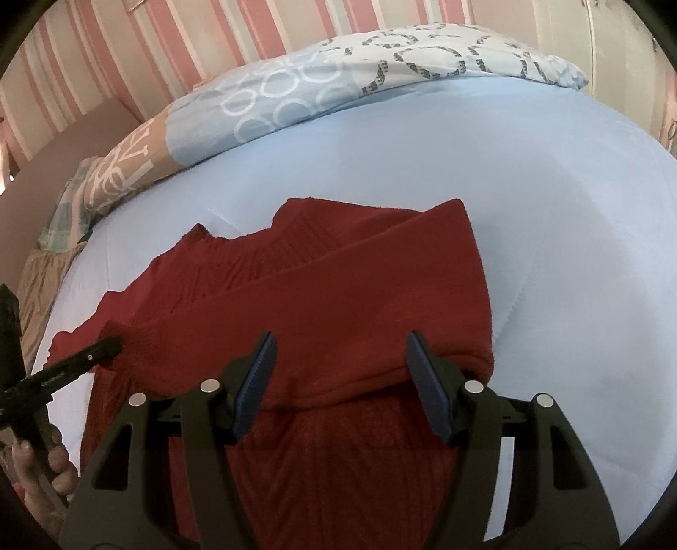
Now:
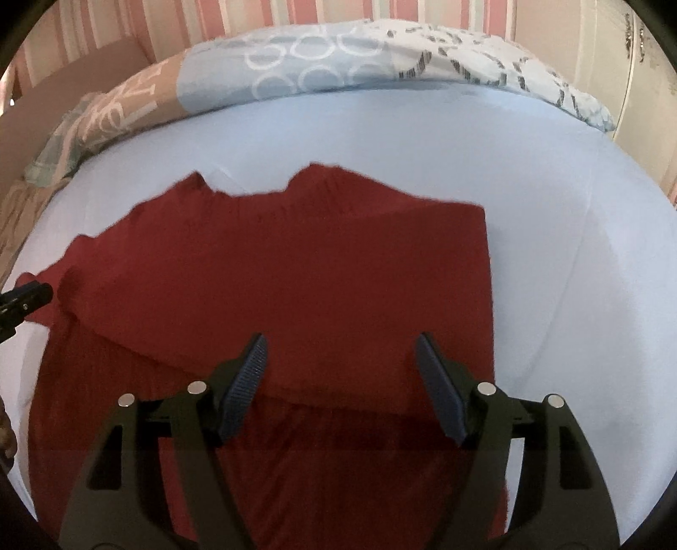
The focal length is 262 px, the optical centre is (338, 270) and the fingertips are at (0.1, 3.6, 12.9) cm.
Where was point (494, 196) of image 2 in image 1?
[473, 184]
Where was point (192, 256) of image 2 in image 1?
[206, 293]
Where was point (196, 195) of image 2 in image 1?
[202, 243]
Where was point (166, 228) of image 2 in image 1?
[181, 274]
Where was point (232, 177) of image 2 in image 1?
[229, 222]
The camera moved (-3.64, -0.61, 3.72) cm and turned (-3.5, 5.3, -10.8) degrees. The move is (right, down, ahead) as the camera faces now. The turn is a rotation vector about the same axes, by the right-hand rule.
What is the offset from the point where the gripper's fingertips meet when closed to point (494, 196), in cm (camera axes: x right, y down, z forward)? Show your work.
Same point in image 1: (473, 184)
Lens distortion: too large to triangulate
Depth by eye: about 21.8 cm
Right of the camera: about 15.5 cm
Down from the camera: about -7.3 cm
Offset = (right, down, depth) - fingertips = (15.5, -7.3, 21.8) - (0.1, 3.6, 12.9) = (15.4, -10.9, 8.9) cm
Between the fingers? no
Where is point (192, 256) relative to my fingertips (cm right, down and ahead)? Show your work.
Same point in image 1: (206, 293)
Lens distortion: large, but it has little effect on this depth
Without the rotation = (206, 293) rotated by (3.5, -5.3, 10.8) degrees = (174, 249)
Parallax in x = 174 - 192 = -18 px
Pixels from centre = 174 - 338 = -164 px
Depth = (focal length * move right - pixels from centre * move ahead) / parallax = (262 * (-3.64) - (-164) * 3.72) / (-18) = (-953.68 - (-610.08)) / (-18) = -343.6 / (-18) = 19.1 cm
Right of the camera: about -12.0 cm
Down from the camera: about -1.2 cm
Offset = (right, down, depth) - fingertips = (-12.0, -1.2, 19.1) - (0.1, 3.6, 12.9) = (-12.1, -4.8, 6.2) cm
Between the fingers? no
